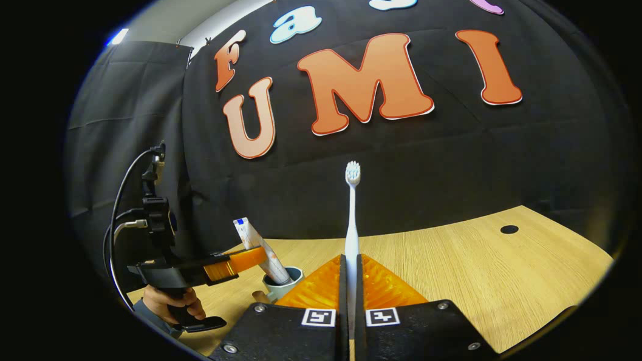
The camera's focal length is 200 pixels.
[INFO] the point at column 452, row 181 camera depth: 47.2 cm
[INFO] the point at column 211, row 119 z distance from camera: 78.7 cm
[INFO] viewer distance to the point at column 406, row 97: 45.1 cm
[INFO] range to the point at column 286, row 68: 57.7 cm
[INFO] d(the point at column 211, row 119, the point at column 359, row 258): 94.6 cm
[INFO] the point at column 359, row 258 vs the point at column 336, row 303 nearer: the point at column 336, row 303
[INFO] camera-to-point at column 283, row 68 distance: 58.3 cm
